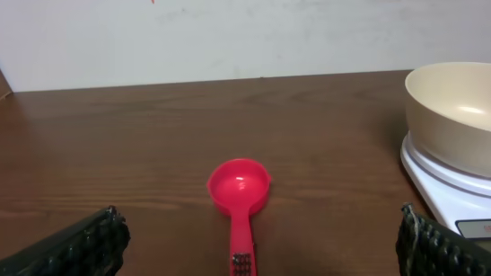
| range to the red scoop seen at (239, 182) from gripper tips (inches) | 10 |
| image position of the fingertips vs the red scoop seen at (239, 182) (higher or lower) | lower |
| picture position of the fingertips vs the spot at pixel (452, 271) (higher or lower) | higher |
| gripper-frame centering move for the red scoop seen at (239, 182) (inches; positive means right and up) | -1, -5 |
